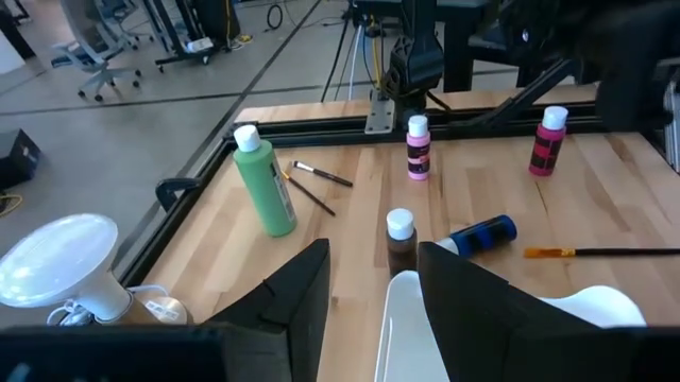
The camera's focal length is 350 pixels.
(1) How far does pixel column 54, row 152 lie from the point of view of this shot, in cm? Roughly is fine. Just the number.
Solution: 266
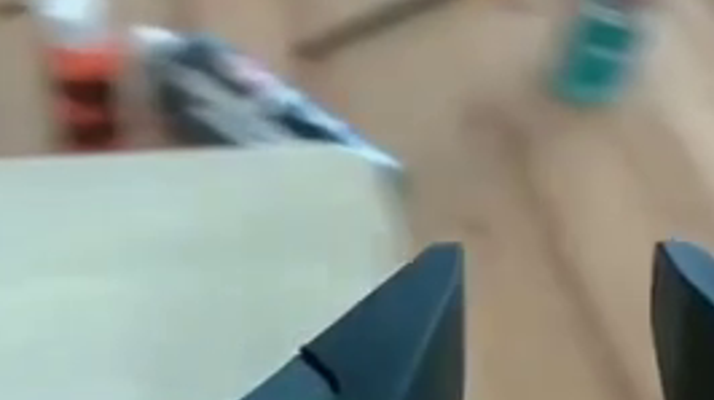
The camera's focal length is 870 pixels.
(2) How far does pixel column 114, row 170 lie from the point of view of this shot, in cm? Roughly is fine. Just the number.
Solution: 38
